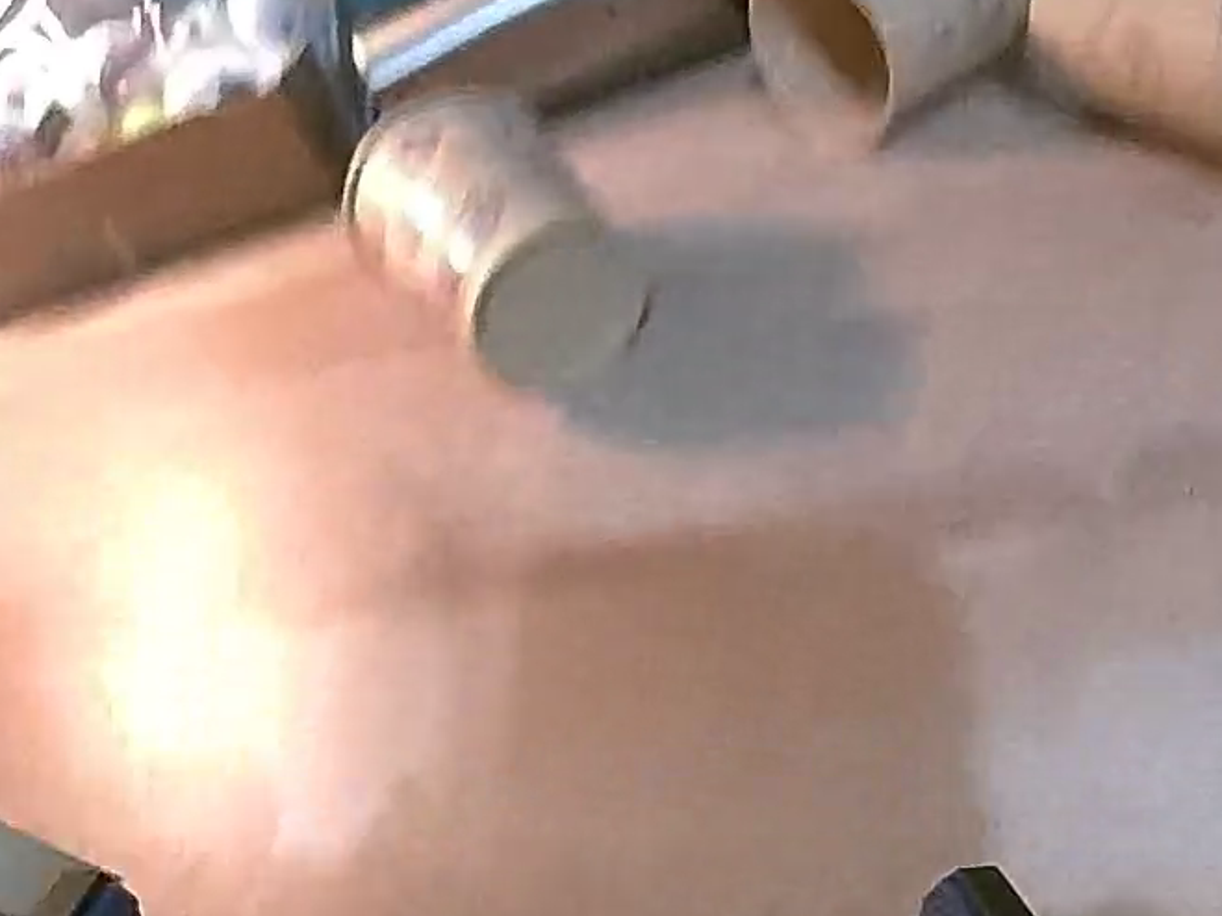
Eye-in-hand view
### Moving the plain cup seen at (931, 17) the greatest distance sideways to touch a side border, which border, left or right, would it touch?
left

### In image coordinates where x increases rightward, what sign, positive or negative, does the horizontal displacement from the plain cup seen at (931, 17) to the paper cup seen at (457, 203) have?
negative

